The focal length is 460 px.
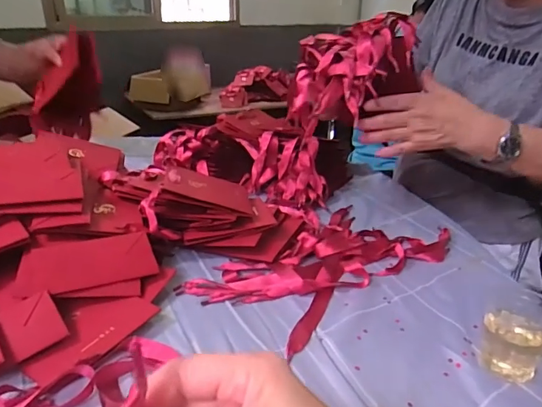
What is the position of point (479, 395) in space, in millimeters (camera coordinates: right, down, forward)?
(200, 185, 440)

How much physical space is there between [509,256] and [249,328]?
1.815ft

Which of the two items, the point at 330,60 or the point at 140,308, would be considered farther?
the point at 330,60

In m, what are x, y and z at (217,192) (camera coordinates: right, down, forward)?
(-0.085, -0.018, 0.728)

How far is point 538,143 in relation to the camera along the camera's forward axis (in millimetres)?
650

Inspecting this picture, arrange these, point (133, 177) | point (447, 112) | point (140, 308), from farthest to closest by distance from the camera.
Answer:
point (133, 177) > point (447, 112) > point (140, 308)

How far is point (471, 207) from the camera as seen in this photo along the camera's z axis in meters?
0.82

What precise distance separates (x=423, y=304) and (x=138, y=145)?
94.9 centimetres

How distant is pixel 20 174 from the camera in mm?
647

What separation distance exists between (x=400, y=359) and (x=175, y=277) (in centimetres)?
30.9

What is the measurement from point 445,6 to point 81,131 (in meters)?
0.85

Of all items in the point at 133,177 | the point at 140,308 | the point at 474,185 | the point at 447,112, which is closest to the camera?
the point at 140,308

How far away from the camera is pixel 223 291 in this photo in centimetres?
58.8

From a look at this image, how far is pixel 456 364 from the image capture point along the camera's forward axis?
476mm

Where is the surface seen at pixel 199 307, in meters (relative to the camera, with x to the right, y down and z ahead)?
(-0.089, 0.130, 0.573)

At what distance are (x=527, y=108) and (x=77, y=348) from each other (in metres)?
0.73

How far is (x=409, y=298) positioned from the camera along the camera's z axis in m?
0.58

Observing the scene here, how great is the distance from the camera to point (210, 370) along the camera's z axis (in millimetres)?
201

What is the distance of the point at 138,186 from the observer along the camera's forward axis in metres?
0.71

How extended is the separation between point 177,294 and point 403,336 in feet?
0.93

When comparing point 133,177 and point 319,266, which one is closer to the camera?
point 319,266

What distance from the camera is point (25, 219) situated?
59.2 cm

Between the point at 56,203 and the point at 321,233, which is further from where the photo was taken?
the point at 321,233
